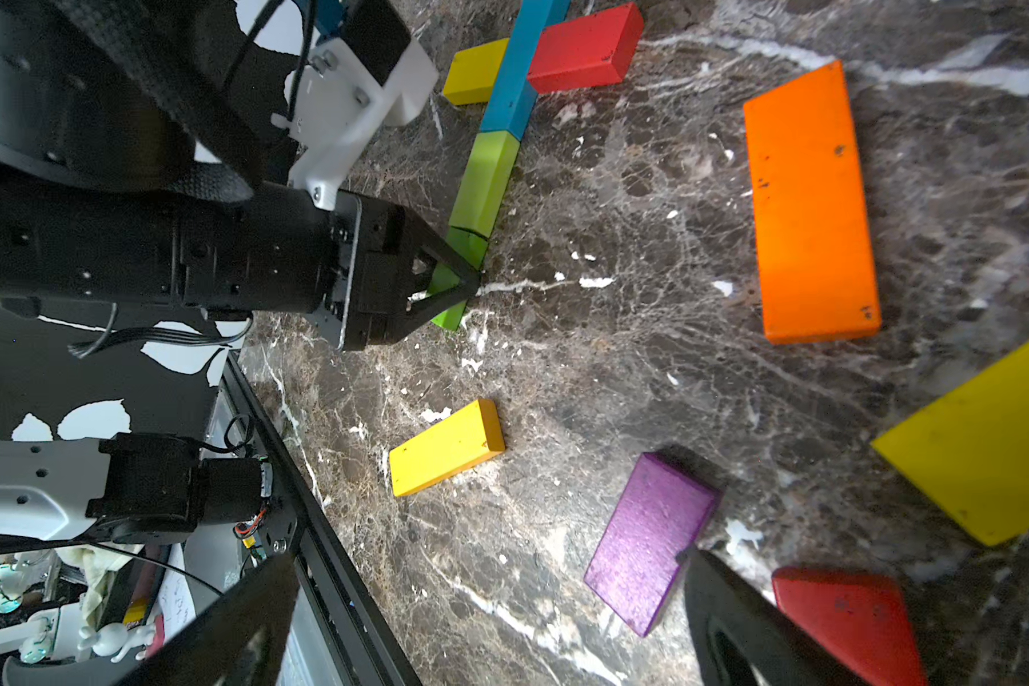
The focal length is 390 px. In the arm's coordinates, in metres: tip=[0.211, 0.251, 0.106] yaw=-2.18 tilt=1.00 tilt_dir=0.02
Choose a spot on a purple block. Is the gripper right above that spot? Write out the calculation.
Purple block: at (648, 540)
Spot straight below the gripper: (624, 535)
Offset right in the image ~ 0.009 m
Offset up in the image ~ -0.001 m
Image right, in the arm's axes = (cos(yaw), sin(yaw)) = (cos(-2.18), sin(-2.18)) = (-0.572, -0.820)
Image up, in the arm's axes = (-sin(yaw), cos(yaw)) = (0.820, -0.572)
Move = offset right * image right + offset up * image up = 0.009 * (-0.572, -0.820) + (-0.001) * (0.820, -0.572) = (-0.006, -0.007) m
Target = tip + move = (0.211, 0.251) + (-0.006, -0.007) = (0.205, 0.244) m
Length of the move = sqrt((-0.006)**2 + (-0.007)**2) = 0.009 m
Lined up (within 0.02 m)? 0.009 < 0.02, so yes
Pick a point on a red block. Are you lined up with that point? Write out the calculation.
Red block: at (584, 47)
Spot straight below the gripper: (624, 535)
Offset right in the image ~ 0.003 m
Offset up in the image ~ 0.228 m
Image right, in the arm's axes = (cos(yaw), sin(yaw)) = (cos(-2.18), sin(-2.18)) = (-0.572, -0.820)
Image up, in the arm's axes = (-sin(yaw), cos(yaw)) = (0.820, -0.572)
Move = offset right * image right + offset up * image up = 0.003 * (-0.572, -0.820) + 0.228 * (0.820, -0.572) = (0.185, -0.133) m
Target = tip + move = (0.211, 0.251) + (0.185, -0.133) = (0.396, 0.118) m
Length of the move = sqrt(0.185**2 + (-0.133)**2) = 0.228 m
Lined up (within 0.02 m)? 0.228 >= 0.02, so no
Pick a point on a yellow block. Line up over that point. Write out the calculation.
Yellow block: at (477, 72)
Spot straight below the gripper: (624, 535)
Offset right in the image ~ -0.077 m
Offset up in the image ~ 0.276 m
Image right, in the arm's axes = (cos(yaw), sin(yaw)) = (cos(-2.18), sin(-2.18)) = (-0.572, -0.820)
Image up, in the arm's axes = (-sin(yaw), cos(yaw)) = (0.820, -0.572)
Move = offset right * image right + offset up * image up = -0.077 * (-0.572, -0.820) + 0.276 * (0.820, -0.572) = (0.270, -0.095) m
Target = tip + move = (0.211, 0.251) + (0.270, -0.095) = (0.481, 0.156) m
Length of the move = sqrt(0.270**2 + (-0.095)**2) = 0.286 m
Already lined up (within 0.02 m)? 0.286 >= 0.02, so no
